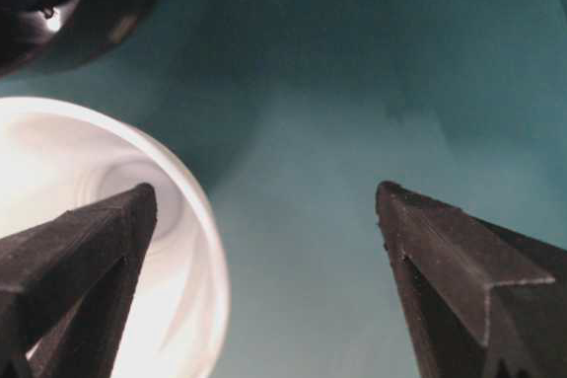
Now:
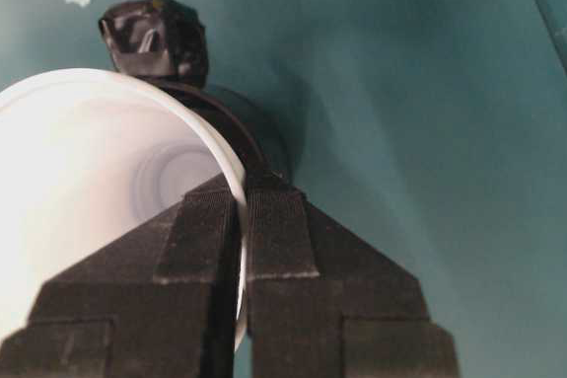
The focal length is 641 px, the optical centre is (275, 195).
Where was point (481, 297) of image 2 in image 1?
[400, 131]
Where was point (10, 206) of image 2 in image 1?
out of view
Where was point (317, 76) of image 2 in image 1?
out of view
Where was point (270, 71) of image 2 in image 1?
out of view
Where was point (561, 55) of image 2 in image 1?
out of view
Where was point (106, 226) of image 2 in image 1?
out of view
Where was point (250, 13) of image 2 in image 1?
out of view
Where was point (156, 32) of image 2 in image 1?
out of view
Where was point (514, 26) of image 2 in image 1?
out of view
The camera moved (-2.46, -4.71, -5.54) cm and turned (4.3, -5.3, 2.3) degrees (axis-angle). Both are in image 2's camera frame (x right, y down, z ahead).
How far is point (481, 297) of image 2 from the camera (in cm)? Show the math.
Same point in image 1: (400, 131)
Lens distortion: small
Without the rotation = (400, 131) rotated by (-4.3, 5.3, -2.3) degrees = (460, 172)
Shift in y = 172 - 297 = -125 px
Pixels from centre = 172 - 195 = -23 px
Depth = (focal length * move down - pixels from centre * move ahead) / shift = (641 * (-4.71) - (-23) * (-5.54)) / (-125) = (-3019.11 - 127.42) / (-125) = -3146.53 / (-125) = 25.2 cm
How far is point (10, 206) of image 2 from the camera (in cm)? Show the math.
Same point in image 1: out of view, so can't triangulate
Depth by eye: about 16.8 cm
